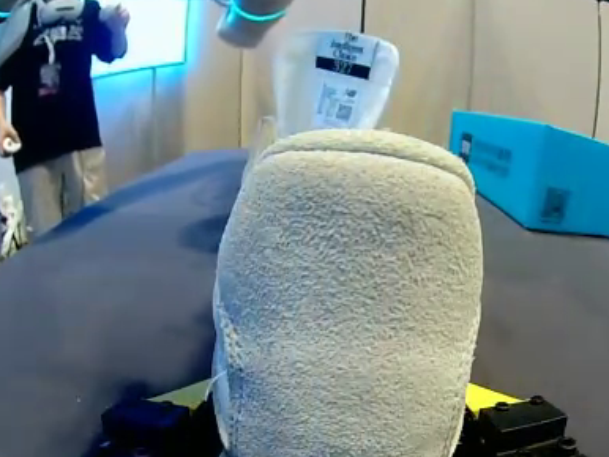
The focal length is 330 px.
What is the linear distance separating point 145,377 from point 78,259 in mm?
203

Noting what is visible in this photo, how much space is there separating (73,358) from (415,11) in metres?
1.892

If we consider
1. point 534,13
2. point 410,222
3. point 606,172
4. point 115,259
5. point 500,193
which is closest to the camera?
point 410,222

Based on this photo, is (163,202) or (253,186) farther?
(163,202)

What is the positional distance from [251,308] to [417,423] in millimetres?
45

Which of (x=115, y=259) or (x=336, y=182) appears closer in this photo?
(x=336, y=182)

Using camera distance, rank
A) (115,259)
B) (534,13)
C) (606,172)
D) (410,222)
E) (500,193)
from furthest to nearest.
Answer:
(534,13), (500,193), (606,172), (115,259), (410,222)

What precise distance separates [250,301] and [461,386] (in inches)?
2.09

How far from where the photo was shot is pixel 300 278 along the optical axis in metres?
0.069

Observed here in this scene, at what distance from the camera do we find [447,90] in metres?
1.597

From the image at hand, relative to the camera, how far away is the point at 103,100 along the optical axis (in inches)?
72.57

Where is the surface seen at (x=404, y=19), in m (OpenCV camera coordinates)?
(0.483, -1.102, 1.424)

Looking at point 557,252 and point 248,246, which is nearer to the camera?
point 248,246

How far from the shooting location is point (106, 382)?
144 millimetres

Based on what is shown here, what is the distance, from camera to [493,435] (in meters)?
0.062

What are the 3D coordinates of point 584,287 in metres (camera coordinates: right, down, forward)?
(0.262, 0.049, 0.227)

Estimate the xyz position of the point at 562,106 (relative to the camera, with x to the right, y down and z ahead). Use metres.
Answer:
(1.438, -0.753, 1.386)

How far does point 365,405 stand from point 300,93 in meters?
0.174

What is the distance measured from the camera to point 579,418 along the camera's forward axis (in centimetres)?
10.6

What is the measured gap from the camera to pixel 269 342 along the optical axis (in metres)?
0.069

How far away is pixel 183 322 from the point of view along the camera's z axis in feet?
0.650

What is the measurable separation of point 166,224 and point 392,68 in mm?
298

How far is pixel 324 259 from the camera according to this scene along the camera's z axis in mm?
68
